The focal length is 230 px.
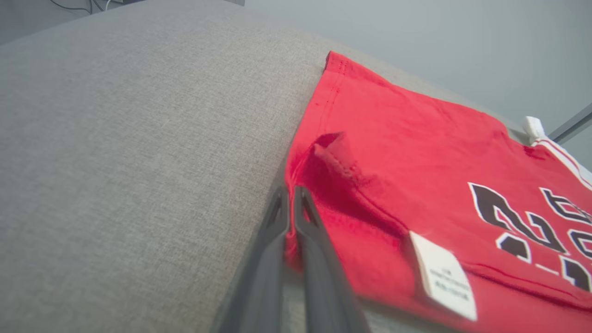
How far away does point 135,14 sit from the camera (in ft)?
0.788

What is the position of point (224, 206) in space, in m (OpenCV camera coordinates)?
(-0.039, 0.016, 0.121)

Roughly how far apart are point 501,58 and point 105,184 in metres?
0.805

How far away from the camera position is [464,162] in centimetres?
20.3

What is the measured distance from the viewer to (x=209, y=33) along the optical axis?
0.237 meters

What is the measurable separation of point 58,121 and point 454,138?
31.5 cm

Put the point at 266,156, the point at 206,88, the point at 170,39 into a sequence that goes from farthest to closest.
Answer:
the point at 170,39
the point at 206,88
the point at 266,156

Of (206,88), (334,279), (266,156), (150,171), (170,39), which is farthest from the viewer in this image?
(170,39)

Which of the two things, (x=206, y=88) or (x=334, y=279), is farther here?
(x=206, y=88)

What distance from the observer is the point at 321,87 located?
207 millimetres

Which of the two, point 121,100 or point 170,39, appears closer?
point 121,100

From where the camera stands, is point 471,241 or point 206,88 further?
point 206,88

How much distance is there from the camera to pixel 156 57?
18.7 cm

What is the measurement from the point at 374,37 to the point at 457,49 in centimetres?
20.9

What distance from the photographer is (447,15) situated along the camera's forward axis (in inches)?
20.29

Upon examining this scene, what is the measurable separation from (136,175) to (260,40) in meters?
0.209

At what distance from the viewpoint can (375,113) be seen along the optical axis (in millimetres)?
211

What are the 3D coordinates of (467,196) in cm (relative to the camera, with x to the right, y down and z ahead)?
(13.4, 1.5, 17.4)

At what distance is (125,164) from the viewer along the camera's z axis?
0.398ft

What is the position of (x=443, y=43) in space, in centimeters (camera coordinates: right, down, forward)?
(37.4, -34.0, 55.8)

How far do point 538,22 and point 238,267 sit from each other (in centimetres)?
78.4

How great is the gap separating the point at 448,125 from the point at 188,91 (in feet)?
0.817

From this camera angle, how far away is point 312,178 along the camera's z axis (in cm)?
13.1
